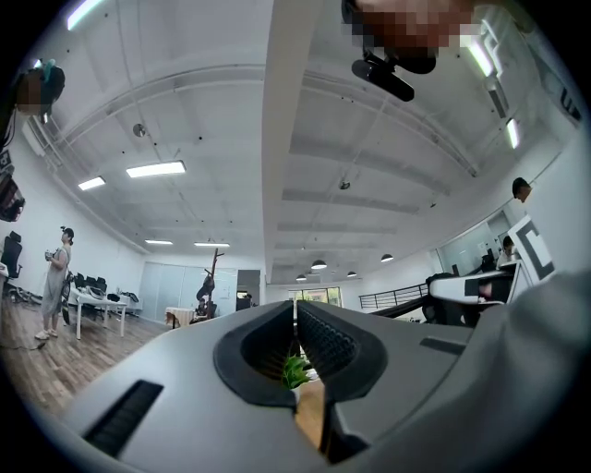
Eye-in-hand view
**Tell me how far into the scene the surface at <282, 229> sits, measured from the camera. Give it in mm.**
About 4934 mm

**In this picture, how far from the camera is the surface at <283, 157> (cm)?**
About 105 cm

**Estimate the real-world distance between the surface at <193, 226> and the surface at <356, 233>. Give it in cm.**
About 649 cm

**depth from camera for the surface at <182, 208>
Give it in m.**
About 3.58 m

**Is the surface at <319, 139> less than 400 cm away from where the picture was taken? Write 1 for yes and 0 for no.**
1

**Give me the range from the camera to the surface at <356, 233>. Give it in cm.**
About 558 cm

